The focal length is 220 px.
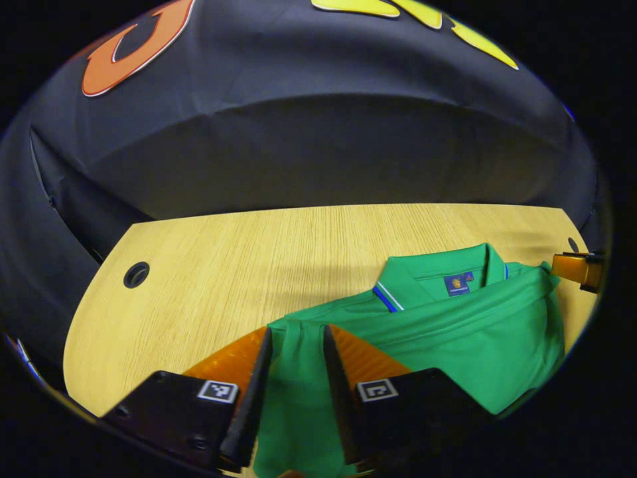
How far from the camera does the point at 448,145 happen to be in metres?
0.214

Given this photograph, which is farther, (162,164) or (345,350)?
(162,164)

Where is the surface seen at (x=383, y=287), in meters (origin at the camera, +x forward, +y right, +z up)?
(0.183, 0.060, -0.049)

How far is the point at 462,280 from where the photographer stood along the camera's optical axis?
18.2 cm

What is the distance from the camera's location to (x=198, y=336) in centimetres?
15.7

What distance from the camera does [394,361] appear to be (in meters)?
0.086

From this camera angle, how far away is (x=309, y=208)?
0.961ft

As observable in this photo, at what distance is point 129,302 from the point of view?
0.180m

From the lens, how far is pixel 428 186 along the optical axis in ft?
0.886

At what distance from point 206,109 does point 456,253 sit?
344mm

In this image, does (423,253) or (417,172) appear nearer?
(423,253)

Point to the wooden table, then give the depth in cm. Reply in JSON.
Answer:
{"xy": [223, 265], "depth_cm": 22.5}

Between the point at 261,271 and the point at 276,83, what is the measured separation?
0.235 m

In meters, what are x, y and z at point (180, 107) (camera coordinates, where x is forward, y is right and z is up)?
(0.169, -0.163, 0.187)

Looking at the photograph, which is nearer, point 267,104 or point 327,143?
point 267,104

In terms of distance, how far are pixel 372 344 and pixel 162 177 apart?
0.363 m

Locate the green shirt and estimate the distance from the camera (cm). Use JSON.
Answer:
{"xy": [462, 331], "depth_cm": 14.1}

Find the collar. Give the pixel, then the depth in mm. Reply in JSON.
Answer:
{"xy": [436, 272], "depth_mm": 193}

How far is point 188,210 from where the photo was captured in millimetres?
309

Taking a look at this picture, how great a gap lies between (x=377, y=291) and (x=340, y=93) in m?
0.232
